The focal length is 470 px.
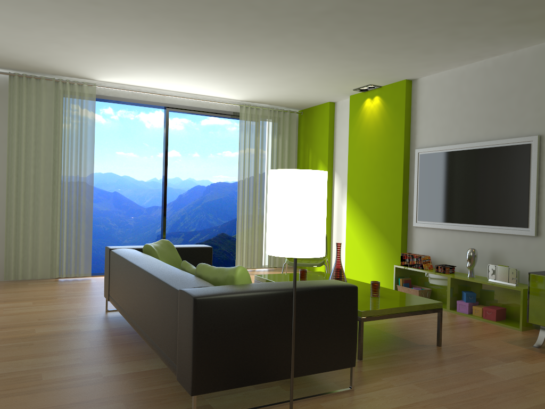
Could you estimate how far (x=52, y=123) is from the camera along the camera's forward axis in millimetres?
6035

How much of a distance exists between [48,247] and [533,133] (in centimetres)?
570

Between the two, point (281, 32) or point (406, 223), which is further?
point (406, 223)

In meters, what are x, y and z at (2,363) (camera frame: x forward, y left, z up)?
(3.05, 1.75, -1.03)

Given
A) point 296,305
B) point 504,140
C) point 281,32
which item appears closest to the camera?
point 296,305

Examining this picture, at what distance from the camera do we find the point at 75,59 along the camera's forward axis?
5.35 metres

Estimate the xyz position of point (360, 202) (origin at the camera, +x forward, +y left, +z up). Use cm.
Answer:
(649, -121, 3)

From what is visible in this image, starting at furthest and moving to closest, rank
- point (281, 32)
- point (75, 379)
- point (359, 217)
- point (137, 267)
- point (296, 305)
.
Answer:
1. point (359, 217)
2. point (281, 32)
3. point (137, 267)
4. point (75, 379)
5. point (296, 305)

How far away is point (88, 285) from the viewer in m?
5.79

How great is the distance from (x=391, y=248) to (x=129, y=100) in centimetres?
410

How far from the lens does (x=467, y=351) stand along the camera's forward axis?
11.8 feet

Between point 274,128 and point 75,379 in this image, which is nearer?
point 75,379

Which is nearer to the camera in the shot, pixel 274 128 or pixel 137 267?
pixel 137 267

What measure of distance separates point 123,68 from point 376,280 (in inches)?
163

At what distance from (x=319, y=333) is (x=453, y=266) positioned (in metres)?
2.97

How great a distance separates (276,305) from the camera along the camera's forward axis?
248 centimetres

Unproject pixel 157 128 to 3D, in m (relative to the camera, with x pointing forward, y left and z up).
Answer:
(12.98, 3.15, 2.09)

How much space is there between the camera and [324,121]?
7.29 metres

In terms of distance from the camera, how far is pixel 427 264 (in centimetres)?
532

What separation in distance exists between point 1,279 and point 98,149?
6904mm

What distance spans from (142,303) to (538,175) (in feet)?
12.1

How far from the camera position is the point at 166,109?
6.92 meters

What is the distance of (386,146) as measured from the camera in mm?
6064
